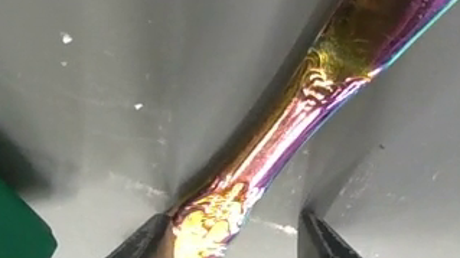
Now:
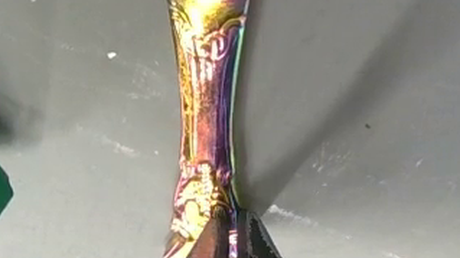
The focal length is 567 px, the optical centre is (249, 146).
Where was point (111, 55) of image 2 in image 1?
[138, 106]
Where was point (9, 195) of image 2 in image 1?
[53, 246]
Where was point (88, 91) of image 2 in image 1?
[119, 141]
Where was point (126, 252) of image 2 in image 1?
out of view
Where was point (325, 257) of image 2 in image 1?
out of view
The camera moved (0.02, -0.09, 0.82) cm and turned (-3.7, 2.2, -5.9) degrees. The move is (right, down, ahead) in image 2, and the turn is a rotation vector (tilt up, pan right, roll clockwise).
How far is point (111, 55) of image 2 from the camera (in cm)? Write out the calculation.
In image 1: (138, 106)
Lens distortion: small
Without the rotation = (138, 106) rotated by (3.7, -2.2, 5.9) degrees = (121, 56)
Shift in x = 121 − 111 = 10 px
Pixels from centre = 121 − 249 = -128 px
Depth = (focal length × move right − pixels from centre × move ahead) ÷ shift = (567 × 0.02 − (-128) × 0.82) ÷ 10 = (11.34 − (-104.96)) ÷ 10 = 116.3 ÷ 10 = 11.6 cm
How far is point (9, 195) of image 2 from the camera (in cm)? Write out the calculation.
In image 1: (53, 246)
Lens distortion: small
Without the rotation = (53, 246) rotated by (3.7, -2.2, 5.9) degrees = (23, 188)
Shift in x = 23 − 9 = 14 px
Pixels from centre = 23 − 249 = -226 px
Depth = (focal length × move right − pixels from centre × move ahead) ÷ shift = (567 × 0.02 − (-226) × 0.82) ÷ 14 = (11.34 − (-185.32)) ÷ 14 = 196.66 ÷ 14 = 14.0 cm
